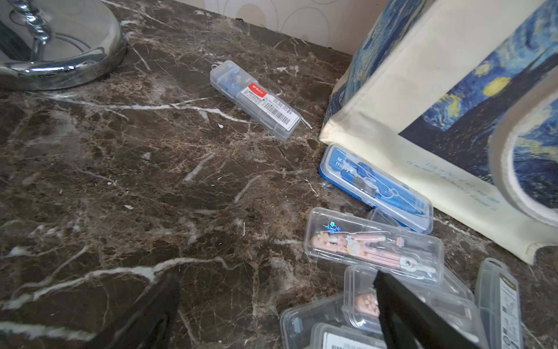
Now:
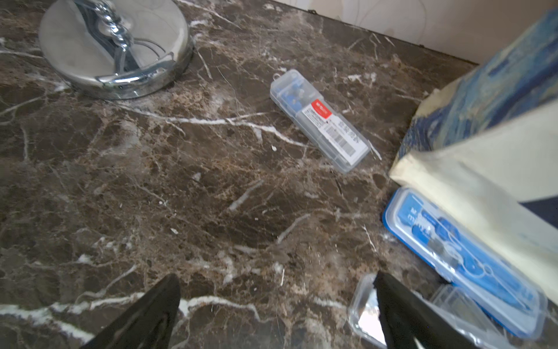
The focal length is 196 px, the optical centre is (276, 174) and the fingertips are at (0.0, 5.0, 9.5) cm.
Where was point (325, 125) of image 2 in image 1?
[262, 102]
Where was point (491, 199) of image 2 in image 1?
[385, 139]
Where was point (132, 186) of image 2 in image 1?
[72, 172]
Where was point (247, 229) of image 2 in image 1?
[205, 195]
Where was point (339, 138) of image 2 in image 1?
[275, 111]
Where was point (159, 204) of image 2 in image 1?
[108, 184]
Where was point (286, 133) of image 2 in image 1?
[230, 113]
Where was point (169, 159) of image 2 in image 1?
[114, 143]
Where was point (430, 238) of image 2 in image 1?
[354, 176]
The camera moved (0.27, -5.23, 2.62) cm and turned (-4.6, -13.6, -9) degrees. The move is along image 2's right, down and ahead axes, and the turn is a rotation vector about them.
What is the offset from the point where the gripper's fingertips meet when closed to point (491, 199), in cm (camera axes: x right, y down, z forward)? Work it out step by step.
Same point in image 1: (385, 139)
Lens distortion: small
Without the rotation = (385, 139) rotated by (4.6, 13.6, 9) degrees = (466, 140)
Shift in y = 140 - 199 = -59 px
Pixels from centre = 140 - 174 = -34 px
Depth = (focal length · move down - pixels from centre · move ahead) / shift = (196 · (-5.23) - (-34) · 2.62) / (-59) = (-1025.08 - (-89.08)) / (-59) = -936 / (-59) = 15.9 cm
Right of the camera = (x - centre x) · depth / focal length = (491 - 276) · 15.9 / 196 = 17.4 cm
Down from the camera = (y - centre y) · depth / focal length = (199 - 174) · 15.9 / 196 = 2.0 cm
From the fingertips = (right, down, depth) - fingertips = (17.4, 2.0, 15.9) - (0.0, 5.0, 9.5) = (17.4, -3.0, 6.4) cm
Between the fingers? no
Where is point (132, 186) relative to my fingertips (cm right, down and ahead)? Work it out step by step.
Same point in image 1: (72, 172)
Lens distortion: small
Without the rotation = (72, 172) rotated by (4.6, 13.6, 9) degrees = (153, 135)
Shift in y = 135 - 186 = -51 px
Pixels from centre = 135 - 174 = -39 px
Depth = (focal length · move down - pixels from centre · move ahead) / shift = (196 · (-5.23) - (-39) · 2.62) / (-51) = (-1025.08 - (-102.18)) / (-51) = -922.9 / (-51) = 18.1 cm
Right of the camera = (x - centre x) · depth / focal length = (132 - 276) · 18.1 / 196 = -13.3 cm
Down from the camera = (y - centre y) · depth / focal length = (186 - 174) · 18.1 / 196 = 1.1 cm
From the fingertips = (right, down, depth) - fingertips = (-13.3, 1.1, 18.1) - (0.0, 5.0, 9.5) = (-13.3, -3.9, 8.6) cm
Between the fingers? no
